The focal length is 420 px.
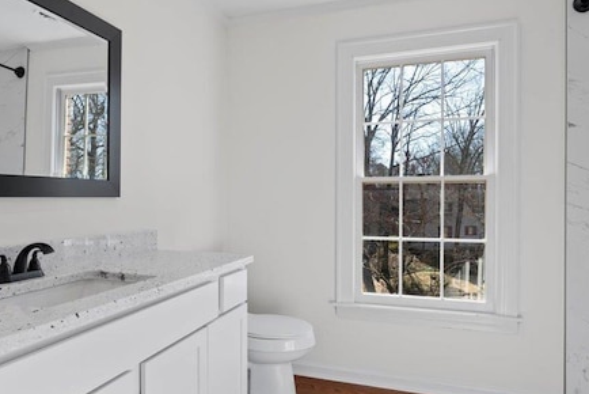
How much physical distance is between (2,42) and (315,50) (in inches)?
71.3

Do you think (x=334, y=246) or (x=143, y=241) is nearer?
(x=143, y=241)

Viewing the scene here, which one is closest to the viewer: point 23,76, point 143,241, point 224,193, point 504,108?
point 23,76

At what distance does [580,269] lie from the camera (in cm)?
230

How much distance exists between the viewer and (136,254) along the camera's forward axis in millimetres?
1954

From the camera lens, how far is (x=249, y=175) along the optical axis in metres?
2.89

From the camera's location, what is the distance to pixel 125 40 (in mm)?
1968

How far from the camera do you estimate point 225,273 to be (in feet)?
5.85

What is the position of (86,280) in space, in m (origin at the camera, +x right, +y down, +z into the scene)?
(-0.77, 0.31, 1.53)

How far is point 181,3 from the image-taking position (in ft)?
7.94

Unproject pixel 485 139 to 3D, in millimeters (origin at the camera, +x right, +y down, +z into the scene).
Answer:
(1122, -339, 2534)

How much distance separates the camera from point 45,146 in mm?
1547

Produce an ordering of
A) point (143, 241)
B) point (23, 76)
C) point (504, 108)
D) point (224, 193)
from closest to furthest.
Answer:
point (23, 76) < point (143, 241) < point (504, 108) < point (224, 193)

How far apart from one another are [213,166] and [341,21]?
4.07ft

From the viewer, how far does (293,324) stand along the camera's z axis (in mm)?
2356

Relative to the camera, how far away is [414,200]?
2.65 metres

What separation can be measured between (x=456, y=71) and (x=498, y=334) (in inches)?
61.4

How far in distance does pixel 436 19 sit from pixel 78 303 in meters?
2.42

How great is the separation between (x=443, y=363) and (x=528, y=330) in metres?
0.50

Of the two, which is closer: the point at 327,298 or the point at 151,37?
the point at 151,37

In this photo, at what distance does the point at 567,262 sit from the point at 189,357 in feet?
6.65

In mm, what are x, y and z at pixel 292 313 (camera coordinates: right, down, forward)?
(-17, 771, 2797)

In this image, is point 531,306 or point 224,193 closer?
point 531,306
